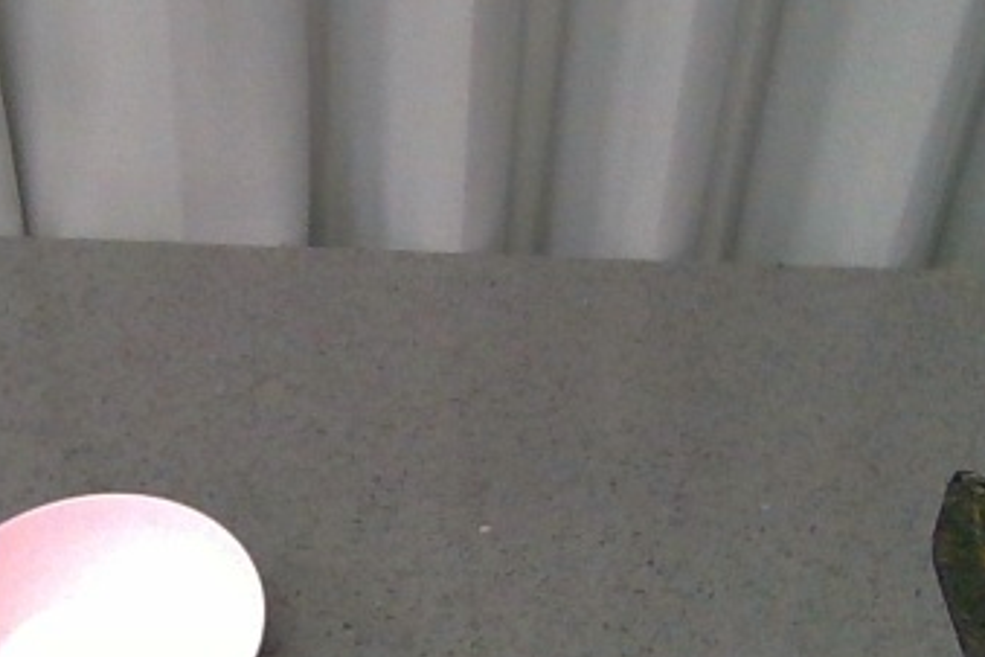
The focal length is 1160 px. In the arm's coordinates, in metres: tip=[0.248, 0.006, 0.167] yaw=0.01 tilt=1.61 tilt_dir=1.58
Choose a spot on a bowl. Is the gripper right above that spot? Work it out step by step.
Bowl: pixel (114, 652)
Where the gripper would land: below the image
Gap right in the image ≈ -0.101 m
Gap up in the image ≈ 0.240 m
Image right, in the arm's axes = (cos(yaw), sin(yaw)) = (cos(0.01), sin(0.01)) = (1.000, 0.010)
Image up, in the arm's axes = (-sin(yaw), cos(yaw)) = (-0.010, 1.000)
Move = gap right × image right + gap up × image up = -0.101 × (1.000, 0.010) + 0.240 × (-0.010, 1.000) = (-0.103, 0.239) m
New position = tip + move = (0.248, 0.006) + (-0.103, 0.239) = (0.145, 0.245) m
Distance to move = √((-0.103)² + 0.239²) = 0.260 m
Lined up (within 0.02 m)? 0.260 ≥ 0.02, so no
